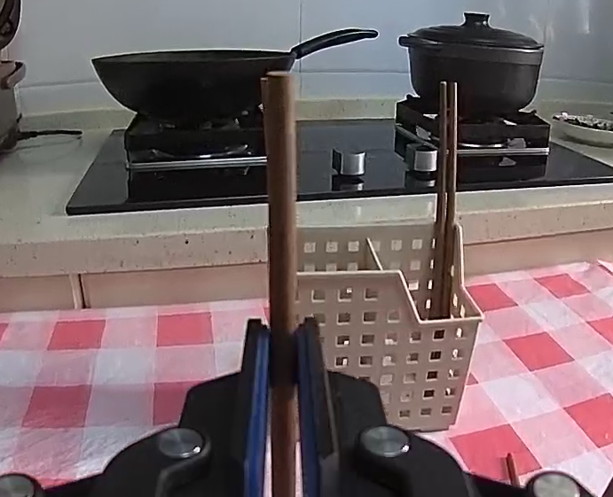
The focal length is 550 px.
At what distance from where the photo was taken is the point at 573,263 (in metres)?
0.683

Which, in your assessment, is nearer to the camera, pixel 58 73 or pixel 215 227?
pixel 215 227

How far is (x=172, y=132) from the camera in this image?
72.5 centimetres

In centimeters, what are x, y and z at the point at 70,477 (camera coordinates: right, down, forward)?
(-16.9, 17.1, 34.8)

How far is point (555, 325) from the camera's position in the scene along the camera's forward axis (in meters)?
0.548

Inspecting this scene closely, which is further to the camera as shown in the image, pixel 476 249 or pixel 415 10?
pixel 415 10

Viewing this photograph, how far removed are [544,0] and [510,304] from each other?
35.97 inches

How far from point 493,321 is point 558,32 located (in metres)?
0.958

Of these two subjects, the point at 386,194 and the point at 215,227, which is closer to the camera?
the point at 215,227

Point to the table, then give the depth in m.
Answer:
(19, 400), 0.419 m

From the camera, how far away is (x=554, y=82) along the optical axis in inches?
48.31

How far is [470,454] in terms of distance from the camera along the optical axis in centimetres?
38.4

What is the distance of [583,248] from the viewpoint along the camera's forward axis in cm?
67.8

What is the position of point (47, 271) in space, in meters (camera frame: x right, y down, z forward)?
(-0.266, 0.027, 0.522)

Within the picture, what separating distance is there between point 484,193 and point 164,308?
0.412 meters

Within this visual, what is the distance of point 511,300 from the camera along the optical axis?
0.599 meters

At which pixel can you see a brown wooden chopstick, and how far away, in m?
(280,240), 0.116 m

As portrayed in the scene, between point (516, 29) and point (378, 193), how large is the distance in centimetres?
77.9

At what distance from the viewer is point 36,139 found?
36.52 inches
